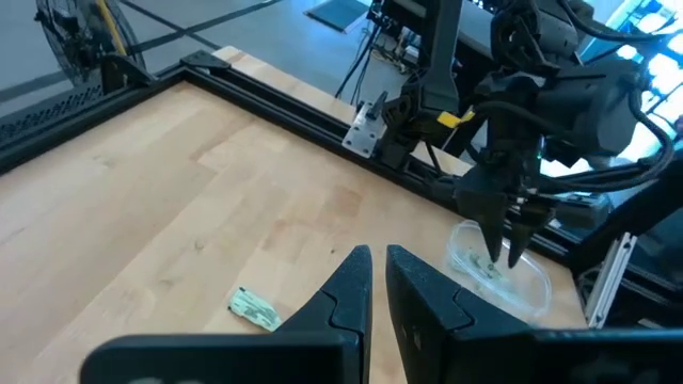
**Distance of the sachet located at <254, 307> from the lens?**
333mm

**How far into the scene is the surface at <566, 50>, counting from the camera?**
332mm

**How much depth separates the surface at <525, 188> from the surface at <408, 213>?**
175mm

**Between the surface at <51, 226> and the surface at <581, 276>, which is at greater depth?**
The surface at <581, 276>

